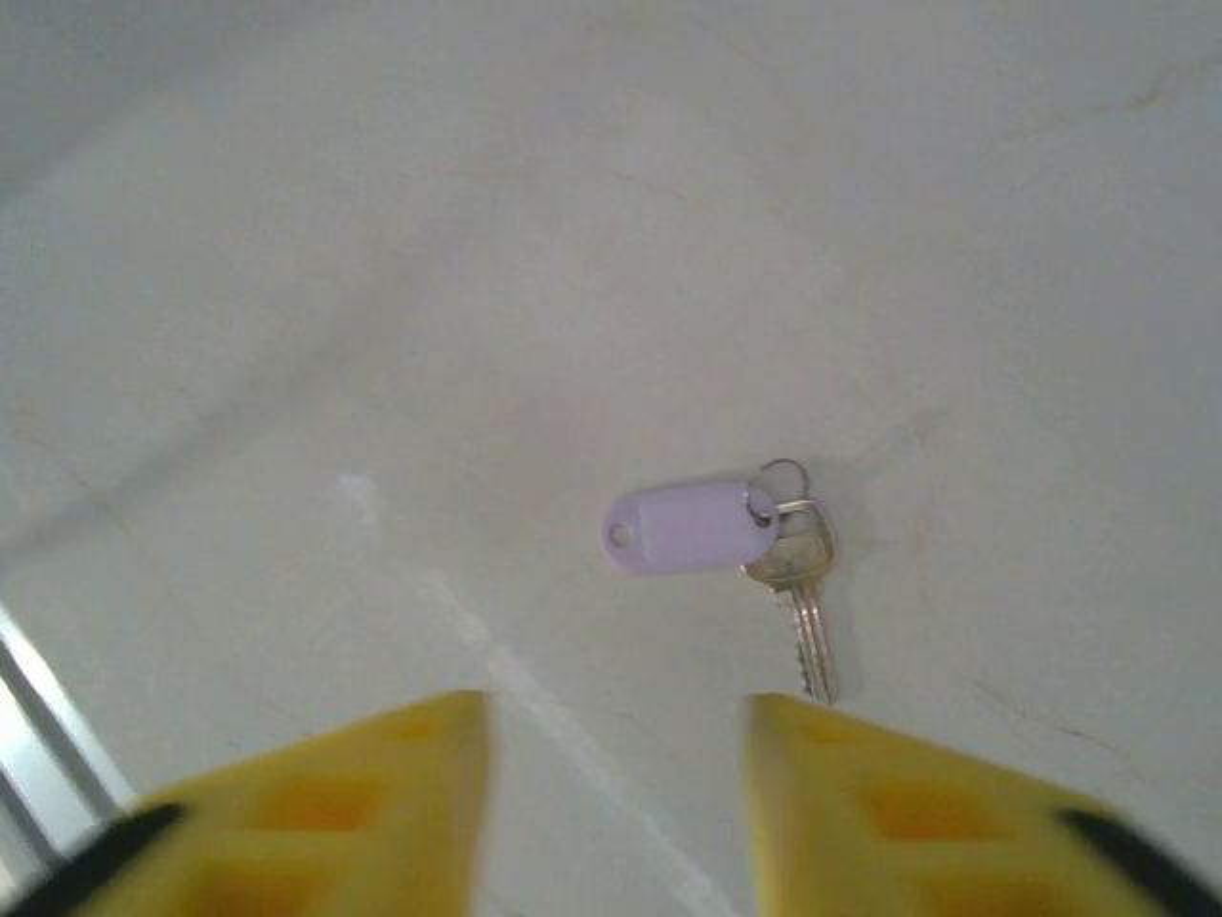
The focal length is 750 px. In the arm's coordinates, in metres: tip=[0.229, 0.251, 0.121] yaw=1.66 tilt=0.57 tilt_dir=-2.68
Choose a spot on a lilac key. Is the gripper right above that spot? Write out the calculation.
Lilac key: pixel (715, 524)
Spot straight below the gripper: (709, 609)
Offset right in the image ≈ 0.002 m
Offset up in the image ≈ 0.023 m
Image right, in the arm's axes = (cos(yaw), sin(yaw)) = (cos(1.66), sin(1.66)) = (-0.089, 0.996)
Image up, in the arm's axes = (-sin(yaw), cos(yaw)) = (-0.996, -0.089)
Move = offset right × image right + offset up × image up = 0.002 × (-0.089, 0.996) + 0.023 × (-0.996, -0.089) = (-0.023, 0.000) m
Target = tip + move = (0.229, 0.251) + (-0.023, 0.000) = (0.206, 0.251) m
Length of the move = √((-0.023)² + 0.000²) = 0.023 m
Lined up (within 0.02 m)? 0.023 ≥ 0.02, so no
